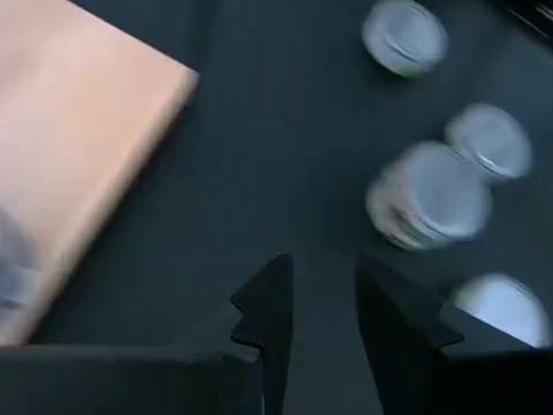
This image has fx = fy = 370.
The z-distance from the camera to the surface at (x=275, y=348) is 7 centimeters.
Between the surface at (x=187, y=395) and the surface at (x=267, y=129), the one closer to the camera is the surface at (x=187, y=395).
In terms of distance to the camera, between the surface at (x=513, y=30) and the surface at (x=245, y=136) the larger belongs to the surface at (x=513, y=30).
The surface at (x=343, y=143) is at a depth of 38 centimeters.
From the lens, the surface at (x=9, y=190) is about 24 centimeters away.
